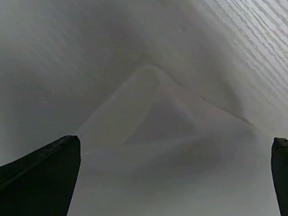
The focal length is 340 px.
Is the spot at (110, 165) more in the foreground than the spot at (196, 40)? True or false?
False
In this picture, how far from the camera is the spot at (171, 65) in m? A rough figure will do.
~0.17 metres
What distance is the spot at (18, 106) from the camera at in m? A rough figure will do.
~0.19 metres
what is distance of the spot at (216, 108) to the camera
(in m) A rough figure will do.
~0.18 metres
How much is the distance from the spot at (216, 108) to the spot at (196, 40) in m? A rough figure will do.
~0.04 metres
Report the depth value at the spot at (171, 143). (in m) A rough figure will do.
~0.19 metres
